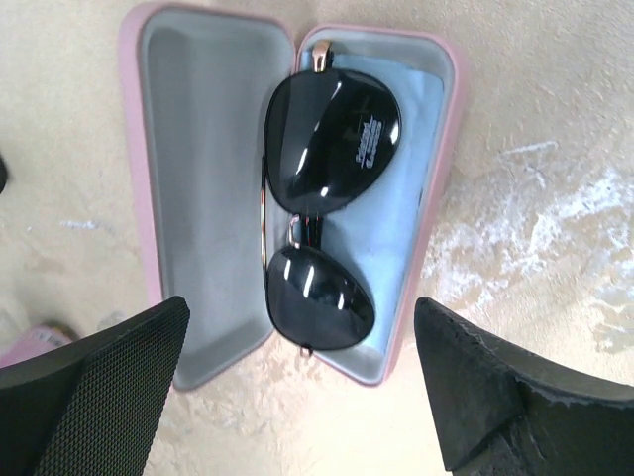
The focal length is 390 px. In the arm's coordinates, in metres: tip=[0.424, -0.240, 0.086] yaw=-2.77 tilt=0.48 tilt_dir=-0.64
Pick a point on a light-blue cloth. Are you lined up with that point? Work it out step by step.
Light-blue cloth: at (369, 237)
Where the gripper would land: (335, 243)
Error right in the picture ~ 0.017 m
Error up in the picture ~ 0.005 m
Picture right, in the arm's axes = (cos(yaw), sin(yaw)) = (cos(-2.77), sin(-2.77)) = (-0.932, -0.363)
Picture up, in the arm's axes = (-sin(yaw), cos(yaw)) = (0.363, -0.932)
Move = error right * picture right + error up * picture up = 0.017 * (-0.932, -0.363) + 0.005 * (0.363, -0.932) = (-0.014, -0.011) m
New position = tip + move = (0.424, -0.240) + (-0.014, -0.011) = (0.410, -0.251) m
Distance to move = sqrt((-0.014)**2 + (-0.011)**2) = 0.018 m
Lined up (within 0.02 m)? 0.018 < 0.02, so yes
